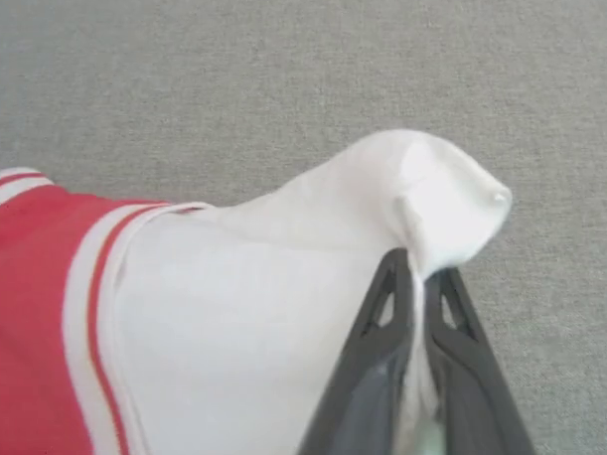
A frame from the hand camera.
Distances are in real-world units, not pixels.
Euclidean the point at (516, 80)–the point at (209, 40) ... 15 cm.
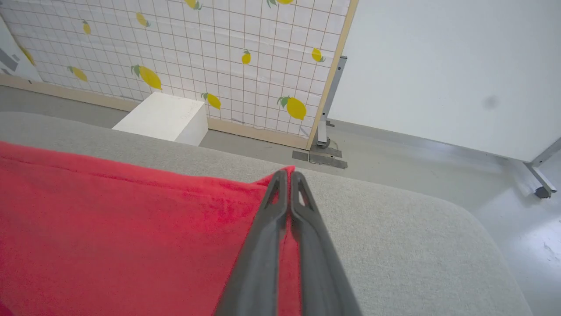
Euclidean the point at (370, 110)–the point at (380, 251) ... 84 cm.
